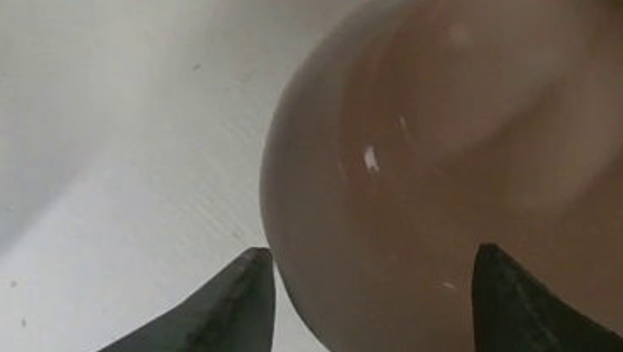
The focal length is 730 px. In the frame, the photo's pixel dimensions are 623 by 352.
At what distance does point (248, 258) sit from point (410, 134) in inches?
3.17

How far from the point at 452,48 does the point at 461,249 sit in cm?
5.3

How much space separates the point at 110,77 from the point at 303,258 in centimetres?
12.4

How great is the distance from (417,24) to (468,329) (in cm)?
8.2

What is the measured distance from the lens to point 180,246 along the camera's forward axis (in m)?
0.249

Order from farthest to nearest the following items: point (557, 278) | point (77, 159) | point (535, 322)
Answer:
point (77, 159) → point (557, 278) → point (535, 322)

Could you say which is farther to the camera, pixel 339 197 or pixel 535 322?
pixel 339 197

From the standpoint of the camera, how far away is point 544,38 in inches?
7.22

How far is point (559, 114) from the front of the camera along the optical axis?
0.618 ft

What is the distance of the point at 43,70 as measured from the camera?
23.4cm

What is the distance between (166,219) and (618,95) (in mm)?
146

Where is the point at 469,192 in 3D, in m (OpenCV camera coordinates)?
(0.044, 0.004, 0.198)

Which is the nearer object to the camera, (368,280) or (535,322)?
(535,322)

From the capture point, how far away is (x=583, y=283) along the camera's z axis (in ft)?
0.508

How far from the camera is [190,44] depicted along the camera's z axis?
217 millimetres

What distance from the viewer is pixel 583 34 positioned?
0.180 m

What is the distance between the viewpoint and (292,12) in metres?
0.205

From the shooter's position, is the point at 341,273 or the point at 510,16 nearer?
the point at 341,273

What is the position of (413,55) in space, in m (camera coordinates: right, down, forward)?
(0.028, -0.032, 0.193)

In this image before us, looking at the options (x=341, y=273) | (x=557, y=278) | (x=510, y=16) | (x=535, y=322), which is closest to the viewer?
(x=535, y=322)

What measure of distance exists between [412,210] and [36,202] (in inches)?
5.54

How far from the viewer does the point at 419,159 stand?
0.650 ft

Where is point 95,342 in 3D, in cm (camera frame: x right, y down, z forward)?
(-7.9, 6.2, 27.9)
